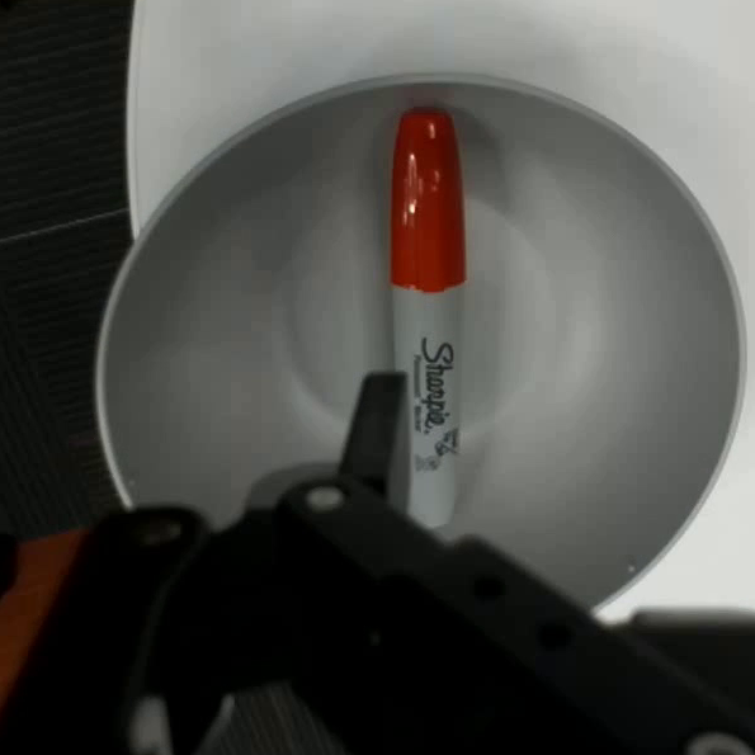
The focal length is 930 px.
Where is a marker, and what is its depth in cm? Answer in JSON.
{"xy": [426, 178], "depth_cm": 25.9}
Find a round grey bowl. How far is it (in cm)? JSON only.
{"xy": [246, 321], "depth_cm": 28.1}
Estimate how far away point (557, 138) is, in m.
0.254
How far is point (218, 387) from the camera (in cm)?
27.4
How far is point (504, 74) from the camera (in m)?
0.288
